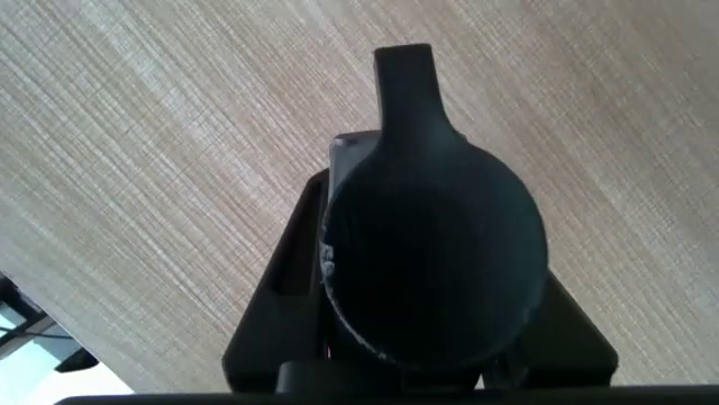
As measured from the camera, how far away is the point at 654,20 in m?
0.182

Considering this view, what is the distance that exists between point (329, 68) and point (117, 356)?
0.177 meters

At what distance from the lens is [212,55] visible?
6.76 inches

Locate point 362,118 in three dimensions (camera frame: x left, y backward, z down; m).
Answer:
(-0.001, -0.178, -0.039)

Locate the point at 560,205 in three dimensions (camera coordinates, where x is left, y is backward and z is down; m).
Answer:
(-0.102, -0.188, 0.003)

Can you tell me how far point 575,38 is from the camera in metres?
0.181

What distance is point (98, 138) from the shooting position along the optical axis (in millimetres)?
172

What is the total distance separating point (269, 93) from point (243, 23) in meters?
0.034

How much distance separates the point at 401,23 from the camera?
0.576 feet

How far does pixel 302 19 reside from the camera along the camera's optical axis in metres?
0.173

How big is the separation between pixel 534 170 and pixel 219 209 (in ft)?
0.516

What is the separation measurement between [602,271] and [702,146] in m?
0.082

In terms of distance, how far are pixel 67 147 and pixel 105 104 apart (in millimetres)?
27

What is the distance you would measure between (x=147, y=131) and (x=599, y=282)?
0.240m

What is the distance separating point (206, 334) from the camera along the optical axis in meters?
0.184

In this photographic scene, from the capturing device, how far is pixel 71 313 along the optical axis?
7.01 inches

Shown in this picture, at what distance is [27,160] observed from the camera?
170mm

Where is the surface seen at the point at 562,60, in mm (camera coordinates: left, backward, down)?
(-100, -181, -69)
